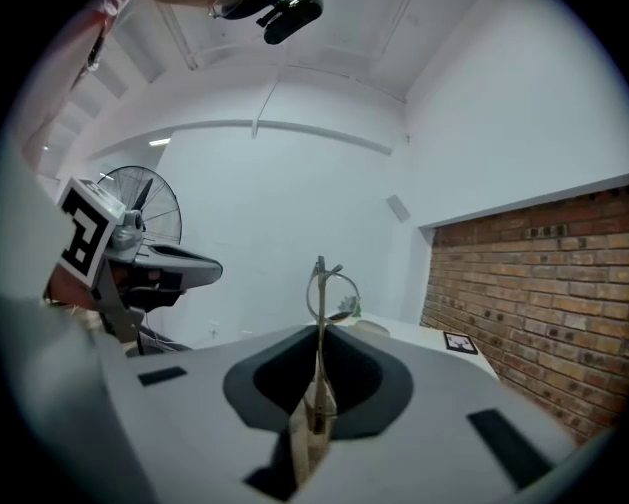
Say the depth of the surface at <333, 159>. Answer in millimetres. Roughly is fine. Reply in plain English.
About 1129 millimetres.
how far away is the surface at <325, 230> from the camera in this shot
Answer in millimetres. Roughly is fine. Reply in plain English.
1108 millimetres from the camera.
Are the camera and the surface at <263, 164> less than 500 millimetres apart?
No.
Estimate how far from the lens the surface at <391, 313> is. Answer in millimetres. Roughly is fine. Reply in plain English.
Approximately 1065 millimetres.
Tell me how far into the scene the surface at <200, 301> sits, measured from the camera. Answer in millimetres. Roughly is fine. Reply in plain English.
The surface at <200, 301> sits about 1013 millimetres away.
